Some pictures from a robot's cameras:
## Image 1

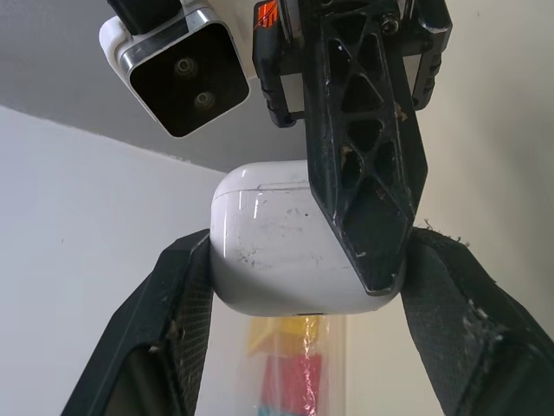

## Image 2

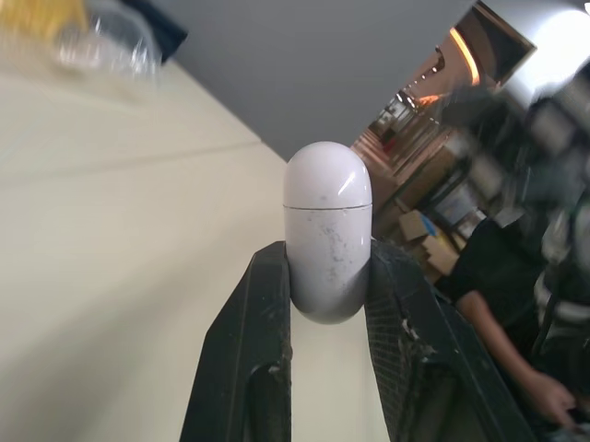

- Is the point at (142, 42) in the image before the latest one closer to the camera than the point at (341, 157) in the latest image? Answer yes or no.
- no
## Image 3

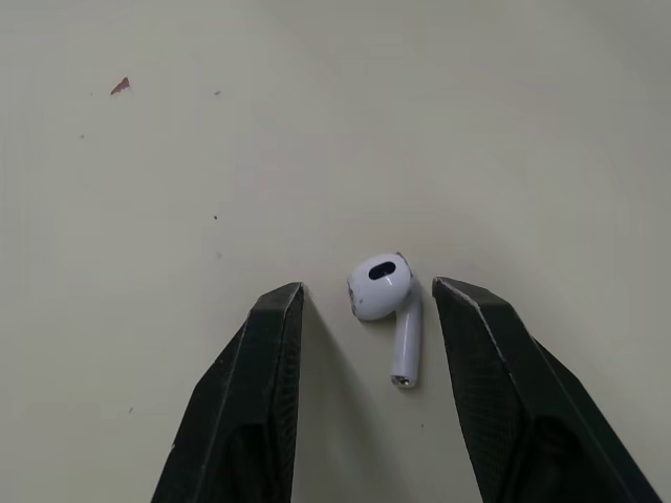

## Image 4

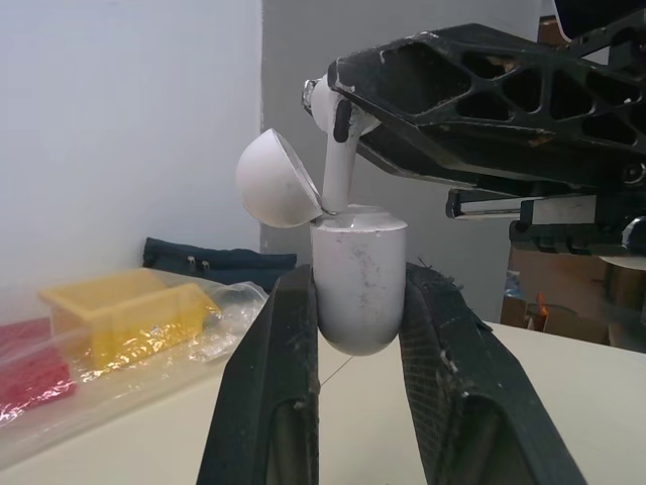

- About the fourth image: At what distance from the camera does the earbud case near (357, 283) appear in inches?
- about 3.0 inches
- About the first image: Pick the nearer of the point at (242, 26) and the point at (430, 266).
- the point at (430, 266)
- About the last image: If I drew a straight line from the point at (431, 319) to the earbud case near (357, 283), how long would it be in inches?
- about 0.6 inches
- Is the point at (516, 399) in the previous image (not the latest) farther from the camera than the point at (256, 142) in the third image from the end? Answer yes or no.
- no
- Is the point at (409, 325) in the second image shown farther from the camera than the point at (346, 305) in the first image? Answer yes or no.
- no
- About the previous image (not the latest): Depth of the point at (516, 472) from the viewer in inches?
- about 2.5 inches
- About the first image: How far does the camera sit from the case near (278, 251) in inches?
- about 3.4 inches
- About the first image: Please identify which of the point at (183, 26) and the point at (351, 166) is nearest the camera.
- the point at (351, 166)
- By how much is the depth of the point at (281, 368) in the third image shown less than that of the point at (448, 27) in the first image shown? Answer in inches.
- 1.1 inches
